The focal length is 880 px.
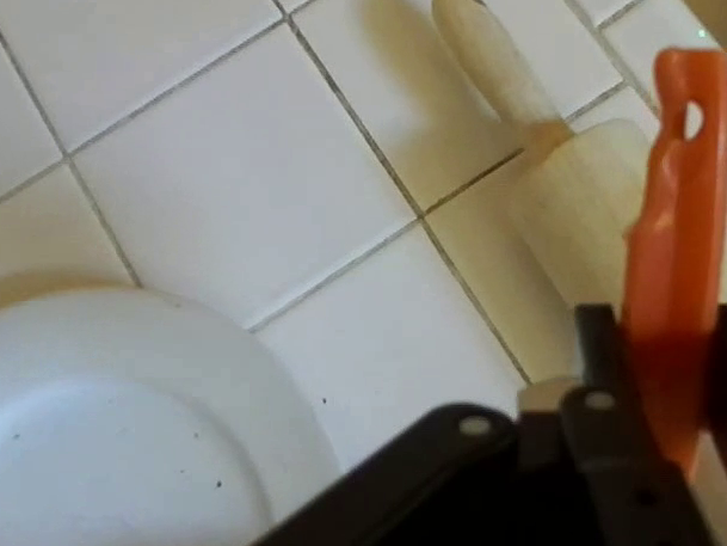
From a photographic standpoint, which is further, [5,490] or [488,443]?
[5,490]

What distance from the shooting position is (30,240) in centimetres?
40.1

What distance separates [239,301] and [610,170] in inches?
6.45

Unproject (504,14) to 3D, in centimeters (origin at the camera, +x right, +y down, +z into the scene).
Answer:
(6.1, -11.1, 37.1)

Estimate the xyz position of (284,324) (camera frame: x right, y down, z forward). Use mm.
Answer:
(-31, 21, 363)

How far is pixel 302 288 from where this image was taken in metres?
0.365

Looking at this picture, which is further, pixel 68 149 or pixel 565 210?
pixel 68 149

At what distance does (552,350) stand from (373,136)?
0.118 metres

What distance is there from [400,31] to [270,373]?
0.157 m

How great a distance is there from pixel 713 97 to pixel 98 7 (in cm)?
33.7

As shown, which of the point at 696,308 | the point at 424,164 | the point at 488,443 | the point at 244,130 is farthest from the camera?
the point at 244,130

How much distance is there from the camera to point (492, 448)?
11.5cm

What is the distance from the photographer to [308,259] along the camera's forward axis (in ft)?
1.205

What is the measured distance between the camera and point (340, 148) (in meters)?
0.375

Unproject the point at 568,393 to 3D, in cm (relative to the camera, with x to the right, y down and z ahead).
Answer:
(3.1, 1.8, 12.8)

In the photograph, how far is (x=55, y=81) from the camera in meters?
0.417

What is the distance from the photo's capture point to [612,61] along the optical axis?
35.7cm

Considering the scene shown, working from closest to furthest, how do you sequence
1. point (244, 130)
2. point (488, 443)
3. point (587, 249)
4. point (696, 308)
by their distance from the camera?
1. point (488, 443)
2. point (696, 308)
3. point (587, 249)
4. point (244, 130)

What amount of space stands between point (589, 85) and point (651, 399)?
0.745 ft

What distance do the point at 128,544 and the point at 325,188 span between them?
156 millimetres

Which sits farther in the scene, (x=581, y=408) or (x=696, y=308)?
(x=696, y=308)

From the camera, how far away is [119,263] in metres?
0.388

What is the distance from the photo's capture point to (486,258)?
34.8 cm
